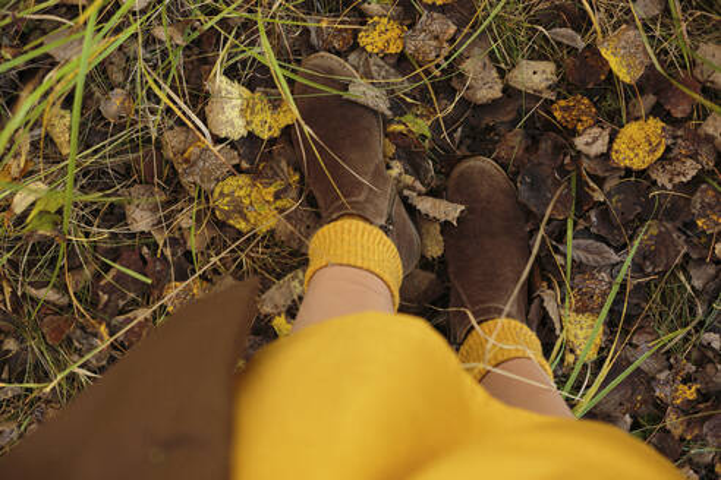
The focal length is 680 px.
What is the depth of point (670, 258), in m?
0.73
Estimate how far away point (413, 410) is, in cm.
46.8
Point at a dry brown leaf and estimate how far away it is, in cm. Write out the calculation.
Position in the image: (197, 160)
Edges: (161, 138), (226, 176)
Size in pixels = √((226 - 161)² + (176 - 138)²) = 75 px
True size ≈ 8.3 cm
Depth = focal length · true size / size in pixels = 680 · 8.3 / 75 = 75.3 cm
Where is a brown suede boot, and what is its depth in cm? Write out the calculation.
Position in the image: (349, 155)
Edges: (305, 59), (405, 272)
Size in pixels = √((405 - 305)² + (272 - 59)²) = 235 px
True size ≈ 25.8 cm
Depth = focal length · true size / size in pixels = 680 · 25.8 / 235 = 74.7 cm
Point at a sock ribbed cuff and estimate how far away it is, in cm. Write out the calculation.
Position in the image: (356, 252)
Edges: (312, 237), (402, 267)
Size in pixels = √((402 - 312)² + (267 - 237)²) = 95 px
True size ≈ 9.5 cm
Depth = focal length · true size / size in pixels = 680 · 9.5 / 95 = 68.0 cm
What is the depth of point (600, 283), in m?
0.73
